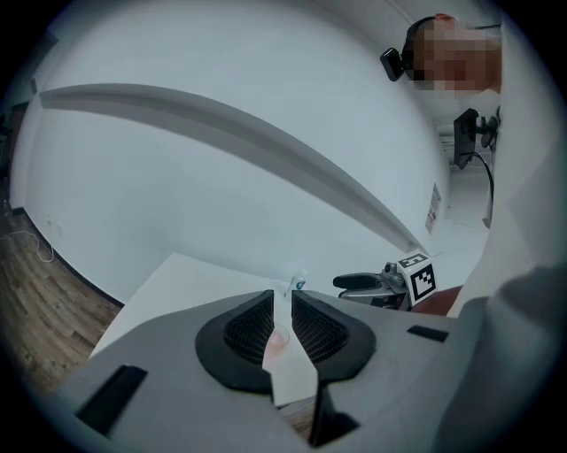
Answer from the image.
**Question:** The spot at pixel (166, 280) vs the cup seen at (279, 339): is the first one nearer the camera?
**Answer:** no

**Question:** How far is it from the spot at pixel (166, 280) over to the cup seen at (279, 339)?
**Answer:** 46.2 centimetres

**Question:** For this image, determine the depth of the spot at pixel (214, 218).
**Answer:** 65.6 centimetres

**Question:** Which object has the greater depth, the spot at pixel (297, 146) or the spot at pixel (253, 310)?
**Answer:** the spot at pixel (297, 146)

**Question:** How much distance separates the camera from the spot at pixel (271, 287)?
**Answer:** 68.1 centimetres

**Question:** what depth is the spot at pixel (322, 177) at
**Answer:** 78.1 centimetres

**Question:** How far into the scene is the spot at pixel (315, 187), counting from the camera?
**Answer:** 78.0 centimetres

**Question:** Calculate the distance from the spot at pixel (214, 218) to the spot at pixel (322, 177).
**Answer:** 66.8 centimetres

